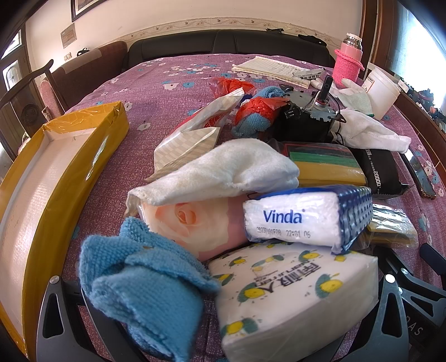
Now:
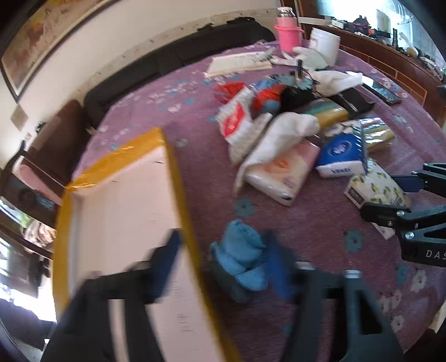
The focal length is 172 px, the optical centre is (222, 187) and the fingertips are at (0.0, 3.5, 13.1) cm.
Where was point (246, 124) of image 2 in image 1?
[177, 133]
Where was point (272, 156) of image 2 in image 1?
[163, 199]
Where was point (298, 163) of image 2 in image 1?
[214, 228]
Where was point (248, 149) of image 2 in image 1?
[165, 168]
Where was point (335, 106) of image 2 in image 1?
[352, 165]
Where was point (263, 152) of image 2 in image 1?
[159, 186]
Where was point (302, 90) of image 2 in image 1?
[310, 118]
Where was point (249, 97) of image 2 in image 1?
[232, 99]
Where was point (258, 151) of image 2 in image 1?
[159, 180]
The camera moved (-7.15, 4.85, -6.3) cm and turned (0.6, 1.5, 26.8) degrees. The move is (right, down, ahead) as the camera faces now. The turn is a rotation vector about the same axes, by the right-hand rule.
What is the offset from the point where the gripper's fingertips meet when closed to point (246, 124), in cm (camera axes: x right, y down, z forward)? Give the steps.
Same point in image 1: (177, 133)
Lens distortion: small
With the camera's turn undone = (177, 133) rotated by (-0.6, -1.5, -26.8) degrees = (153, 162)
Shift in x = 153 − 246 = -93 px
Pixels from centre = 153 − 222 = -69 px
Depth = (focal length × move right − pixels from centre × move ahead) / shift = (172 × (-7.15) − (-69) × (-6.3)) / (-93) = (-1229.8 − 434.7) / (-93) = -1664.5 / (-93) = 17.9 cm
Right of the camera ≈ 2.7 cm
Down from the camera ≈ -6.8 cm
From the fingertips = (right, down, depth) − fingertips = (2.7, -6.8, 17.9) − (0.0, 3.5, 13.1) = (2.7, -10.3, 4.8) cm
Between the fingers? no
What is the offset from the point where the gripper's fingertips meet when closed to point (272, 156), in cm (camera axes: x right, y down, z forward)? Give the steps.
Same point in image 1: (163, 199)
Lens distortion: small
With the camera's turn undone = (163, 199) rotated by (-0.6, -1.5, -26.8) degrees = (170, 227)
Shift in x = 170 − 272 = -102 px
Pixels from centre = 170 − 222 = -52 px
Depth = (focal length × move right − pixels from centre × move ahead) / shift = (172 × (-7.15) − (-52) × (-6.3)) / (-102) = (-1229.8 − 327.6) / (-102) = -1557.4 / (-102) = 15.3 cm
Right of the camera ≈ 4.7 cm
Down from the camera ≈ -2.9 cm
From the fingertips = (right, down, depth) − fingertips = (4.7, -2.9, 15.3) − (0.0, 3.5, 13.1) = (4.7, -6.4, 2.2) cm
Between the fingers? no
